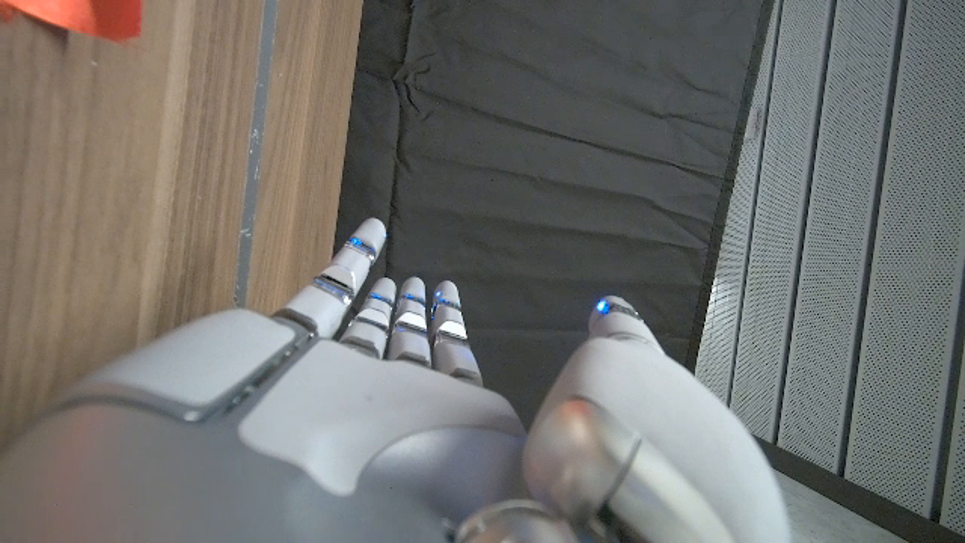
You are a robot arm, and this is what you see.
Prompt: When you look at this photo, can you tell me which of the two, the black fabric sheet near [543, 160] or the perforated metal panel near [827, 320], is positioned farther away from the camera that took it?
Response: The more distant is the perforated metal panel.

